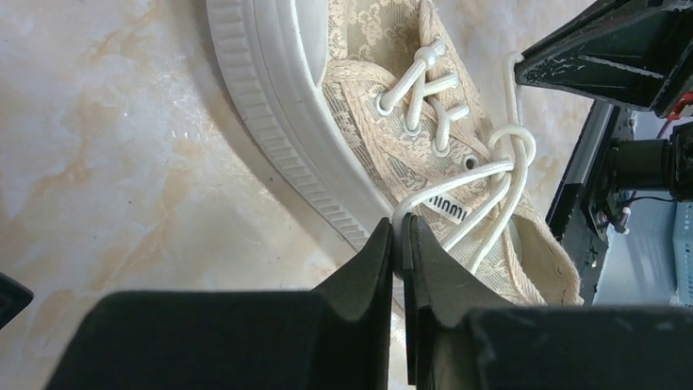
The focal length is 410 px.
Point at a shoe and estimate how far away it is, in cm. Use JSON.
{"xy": [356, 99], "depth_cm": 15.2}
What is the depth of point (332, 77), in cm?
14.5
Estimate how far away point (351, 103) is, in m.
0.15
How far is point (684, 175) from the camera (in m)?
0.43
